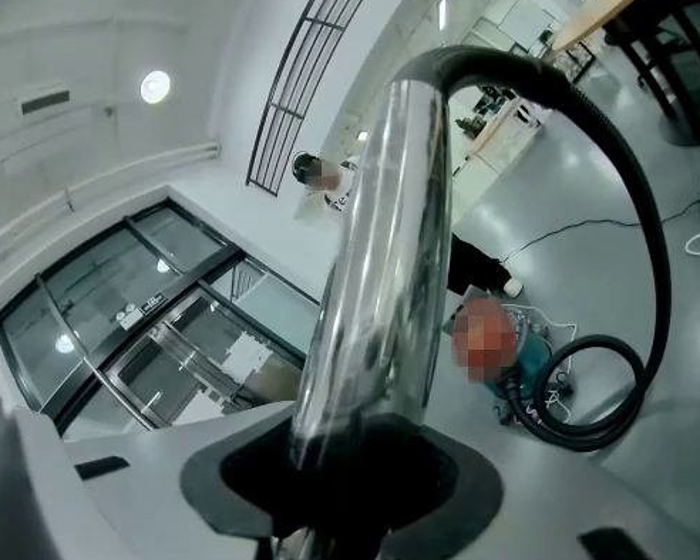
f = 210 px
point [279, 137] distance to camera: 3.41 metres
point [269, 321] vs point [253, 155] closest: point [269, 321]
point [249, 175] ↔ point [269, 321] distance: 3.16 metres
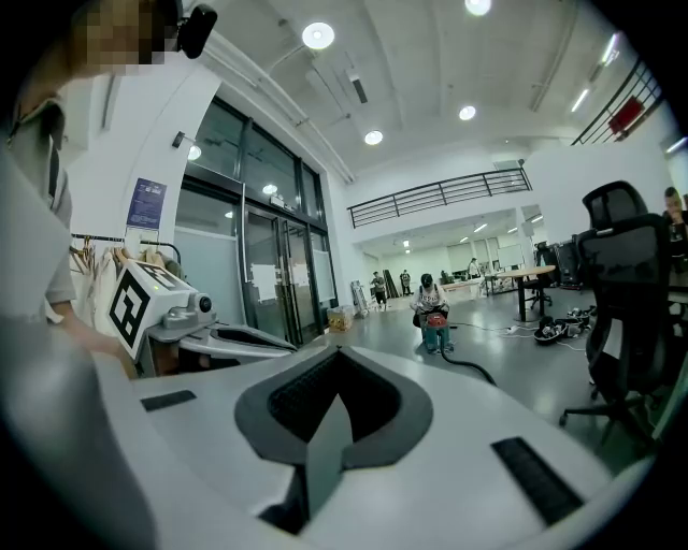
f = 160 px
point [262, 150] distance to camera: 2.84 metres
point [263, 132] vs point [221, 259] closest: point [221, 259]
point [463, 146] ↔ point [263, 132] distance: 6.24 metres
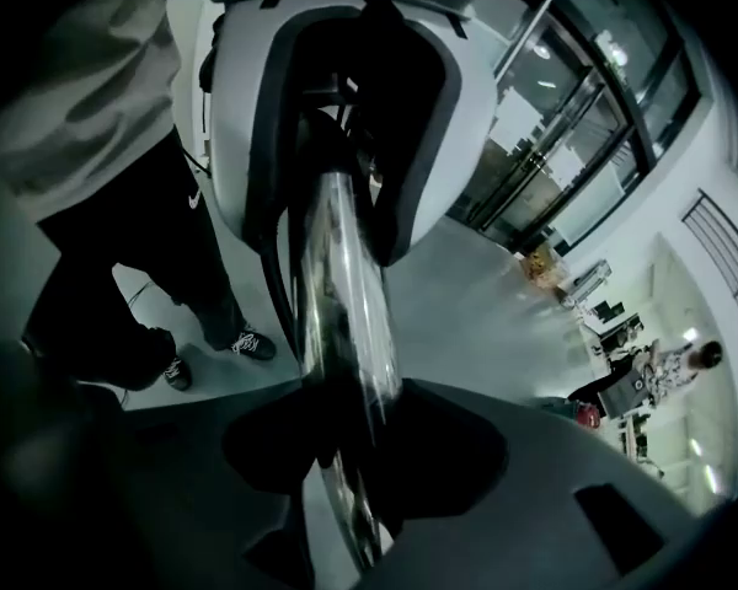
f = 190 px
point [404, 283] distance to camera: 1.23 metres
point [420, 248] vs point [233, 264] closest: point [233, 264]
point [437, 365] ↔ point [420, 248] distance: 0.95 metres
